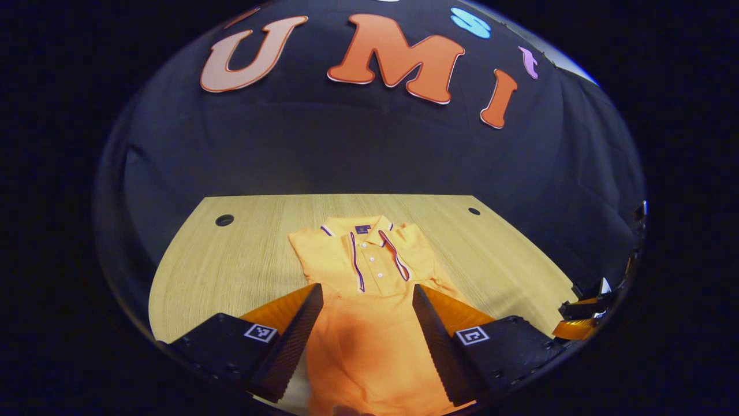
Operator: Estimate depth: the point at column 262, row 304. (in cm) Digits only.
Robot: 23.1
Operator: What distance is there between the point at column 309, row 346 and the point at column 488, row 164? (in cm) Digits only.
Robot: 85.9
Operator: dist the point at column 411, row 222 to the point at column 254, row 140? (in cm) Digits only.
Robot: 52.3
